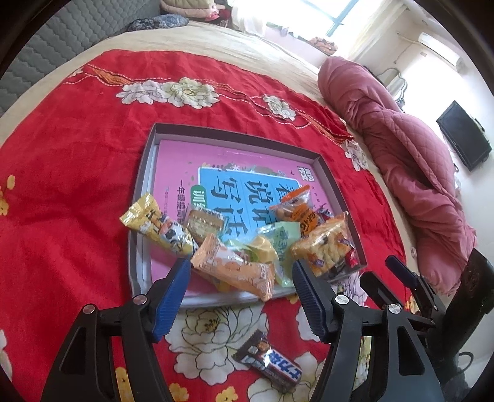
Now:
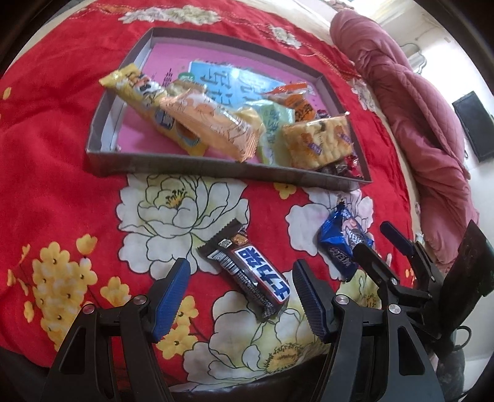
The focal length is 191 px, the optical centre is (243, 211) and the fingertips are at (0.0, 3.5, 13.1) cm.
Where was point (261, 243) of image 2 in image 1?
[279, 345]
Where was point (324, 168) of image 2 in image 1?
[325, 270]
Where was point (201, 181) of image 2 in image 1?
[231, 310]
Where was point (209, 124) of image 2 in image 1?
[236, 276]
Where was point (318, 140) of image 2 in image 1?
[321, 254]
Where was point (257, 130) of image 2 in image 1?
[272, 262]
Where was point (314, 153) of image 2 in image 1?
[318, 267]
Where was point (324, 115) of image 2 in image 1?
[325, 213]
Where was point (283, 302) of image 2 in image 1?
[297, 380]
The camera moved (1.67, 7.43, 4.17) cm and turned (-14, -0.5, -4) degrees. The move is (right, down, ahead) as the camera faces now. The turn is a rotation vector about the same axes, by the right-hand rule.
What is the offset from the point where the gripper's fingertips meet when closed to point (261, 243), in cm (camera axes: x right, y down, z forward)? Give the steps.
Match in image 1: (279, 345)
Lens distortion: too large to triangulate
Estimated depth ≈ 16.0 cm
Right of the camera = (x − centre x) × depth / focal length = (261 − 243) × 16.0 / 191 = 1.5 cm
Down from the camera = (y − centre y) × depth / focal length = (243 − 211) × 16.0 / 191 = 2.7 cm
From the fingertips = (right, down, depth) − fingertips = (1.5, 2.7, 16.0) − (0.0, 3.5, 13.1) = (1.5, -0.8, 2.9) cm
If I closed now, would that point be between the fingertips? no
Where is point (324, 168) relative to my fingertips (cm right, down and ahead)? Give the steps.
Match in image 1: (325, 270)
Lens distortion: too large to triangulate
Estimated depth ≈ 19.1 cm
Right of the camera ≈ 8.8 cm
Down from the camera ≈ -4.8 cm
From the fingertips = (right, down, depth) − fingertips = (8.8, -4.8, 19.1) − (0.0, 3.5, 13.1) = (8.8, -8.3, 6.0) cm
If I closed now, would that point be between the fingertips? no
